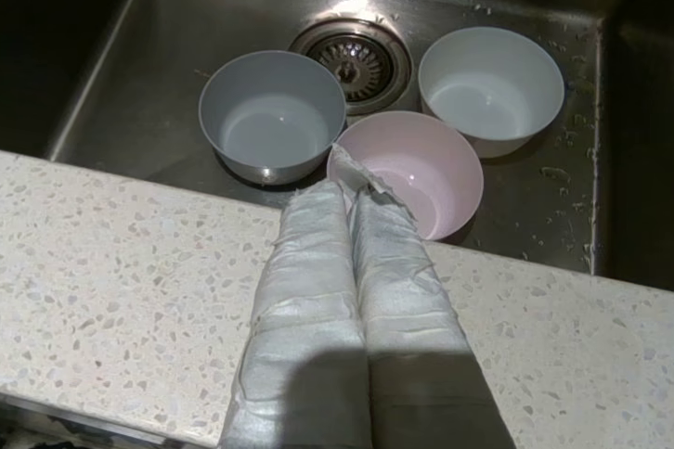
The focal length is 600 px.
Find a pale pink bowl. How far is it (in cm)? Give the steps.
Pixel: (414, 169)
Opposite edges: (349, 126), (477, 209)
Apparent span = √((477 - 349)² + (209 - 126)²) = 153 px
Actual span ≈ 12.1 cm
Depth = focal length · actual span / apparent span = 600 · 12.1 / 153 = 47.5 cm
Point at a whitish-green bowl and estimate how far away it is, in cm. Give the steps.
Pixel: (490, 83)
Opposite edges: (440, 37), (542, 129)
Apparent span = √((542 - 440)² + (129 - 37)²) = 137 px
Actual span ≈ 12.0 cm
Depth = focal length · actual span / apparent span = 600 · 12.0 / 137 = 52.6 cm
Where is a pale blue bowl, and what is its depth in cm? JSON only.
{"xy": [272, 112], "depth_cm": 53.0}
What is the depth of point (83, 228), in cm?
24.0
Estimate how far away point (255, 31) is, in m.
0.572
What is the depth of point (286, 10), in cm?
58.2
